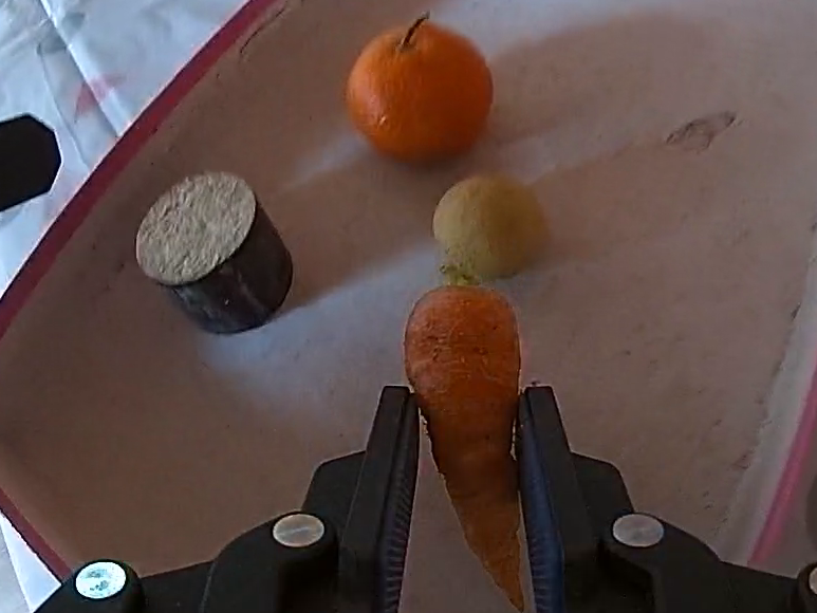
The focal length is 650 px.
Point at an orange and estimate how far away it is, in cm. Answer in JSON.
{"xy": [416, 93], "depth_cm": 16.2}
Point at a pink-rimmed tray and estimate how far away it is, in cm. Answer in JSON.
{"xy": [675, 26], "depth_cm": 20.5}
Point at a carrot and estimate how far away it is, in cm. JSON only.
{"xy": [464, 336], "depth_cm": 11.6}
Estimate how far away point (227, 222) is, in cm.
15.2
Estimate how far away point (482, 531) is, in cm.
10.9
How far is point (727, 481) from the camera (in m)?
0.129
